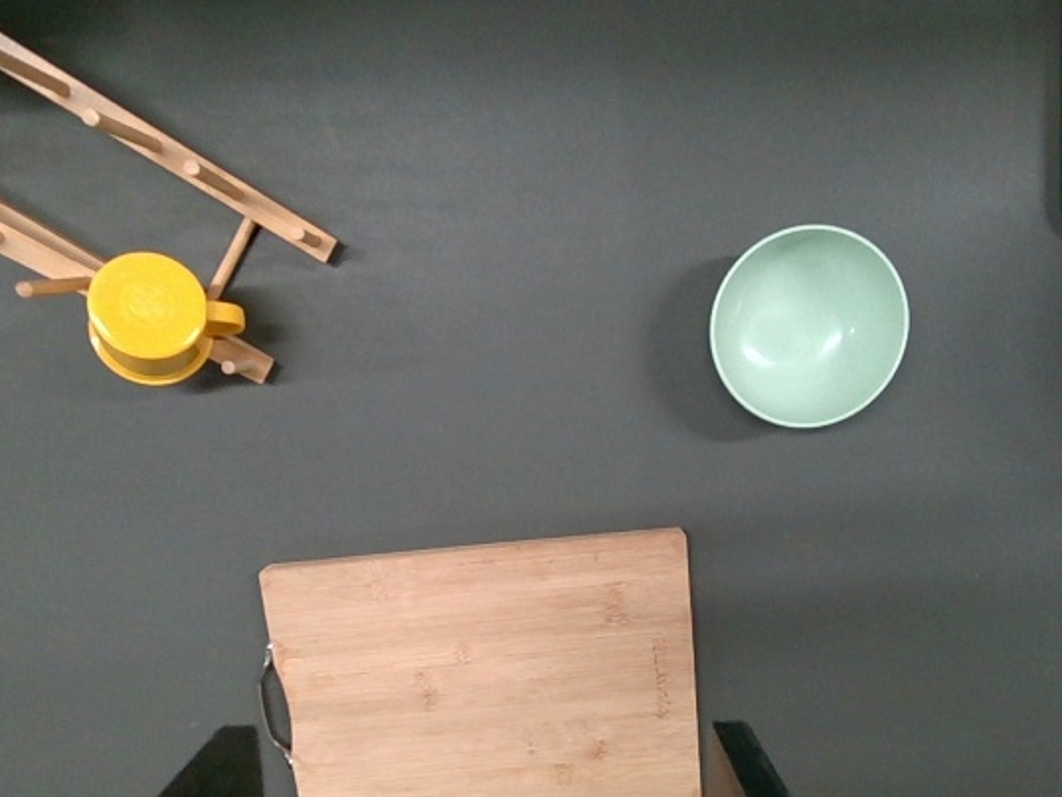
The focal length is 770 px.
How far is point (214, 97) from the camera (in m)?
0.540
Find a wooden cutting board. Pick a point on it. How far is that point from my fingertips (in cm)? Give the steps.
Where the fingertips would meet: at (487, 772), depth ≈ 16.4 cm
Wooden cutting board: at (493, 683), depth ≈ 60.9 cm
Ahead = object depth - fingertip depth = 60.9 - 16.4 = 44.5 cm
Right of the fingertips ≈ -2.3 cm
Down from the fingertips ≈ 9.7 cm
Total distance = sqrt(ahead^2 + right^2 + down^2) = sqrt(44.5^2 + (-2.3)^2 + 9.7^2) = 45.6 cm
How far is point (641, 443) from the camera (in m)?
0.586
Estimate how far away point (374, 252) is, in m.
0.560
